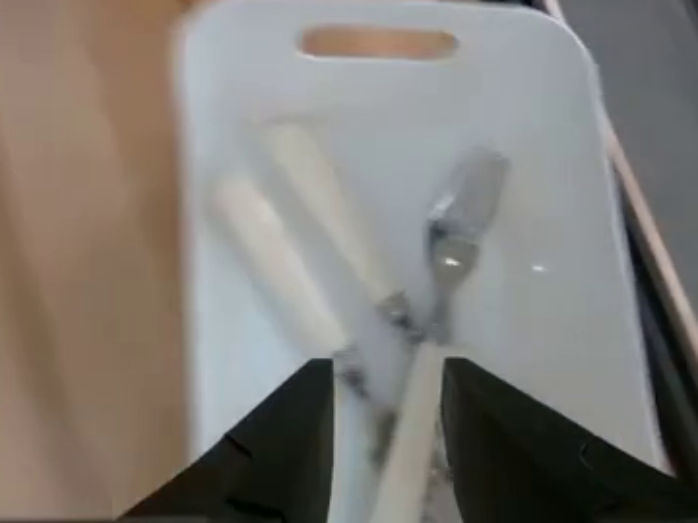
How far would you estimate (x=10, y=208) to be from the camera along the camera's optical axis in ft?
0.802

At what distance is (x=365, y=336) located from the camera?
255 millimetres

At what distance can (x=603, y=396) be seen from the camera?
20.2 cm

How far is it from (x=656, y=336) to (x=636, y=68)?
129.6 centimetres

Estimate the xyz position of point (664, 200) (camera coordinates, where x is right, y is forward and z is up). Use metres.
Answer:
(0.653, 1.311, 0.126)

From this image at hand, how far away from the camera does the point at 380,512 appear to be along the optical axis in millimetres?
234

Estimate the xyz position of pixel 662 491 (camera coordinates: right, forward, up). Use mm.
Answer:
(32, 63, -23)

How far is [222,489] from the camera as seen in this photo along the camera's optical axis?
62mm

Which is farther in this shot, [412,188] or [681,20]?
[681,20]

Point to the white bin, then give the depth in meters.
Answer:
(588, 289), 0.211 meters

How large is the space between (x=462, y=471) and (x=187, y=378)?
17.0cm

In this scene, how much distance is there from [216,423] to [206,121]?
115mm

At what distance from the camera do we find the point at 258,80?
23.2 cm

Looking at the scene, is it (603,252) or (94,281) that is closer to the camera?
(603,252)

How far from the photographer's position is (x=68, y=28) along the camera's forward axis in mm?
266

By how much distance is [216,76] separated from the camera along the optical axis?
0.215 meters

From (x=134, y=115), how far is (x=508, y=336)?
18.1cm

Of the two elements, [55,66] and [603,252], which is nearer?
[603,252]
